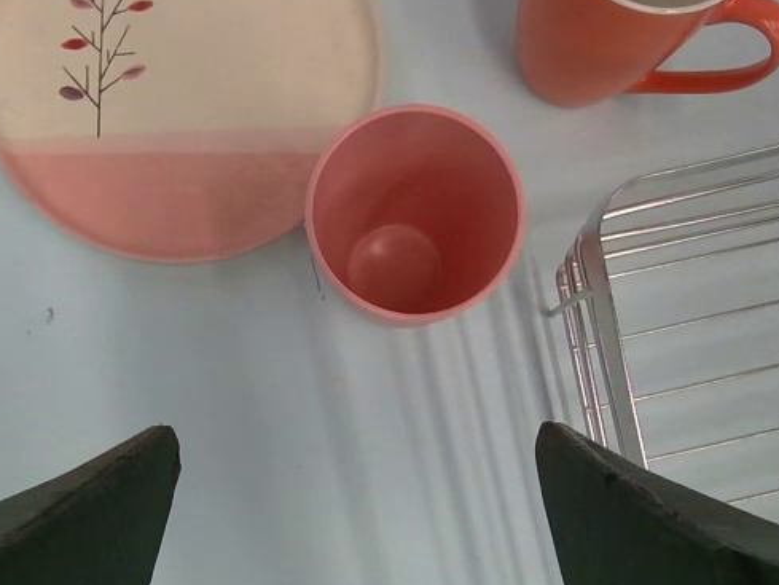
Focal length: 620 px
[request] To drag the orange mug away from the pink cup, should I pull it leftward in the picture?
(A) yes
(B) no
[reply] (B)
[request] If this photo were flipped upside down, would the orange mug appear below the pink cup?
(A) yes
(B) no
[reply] (A)
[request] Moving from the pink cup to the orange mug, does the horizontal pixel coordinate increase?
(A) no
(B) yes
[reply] (B)
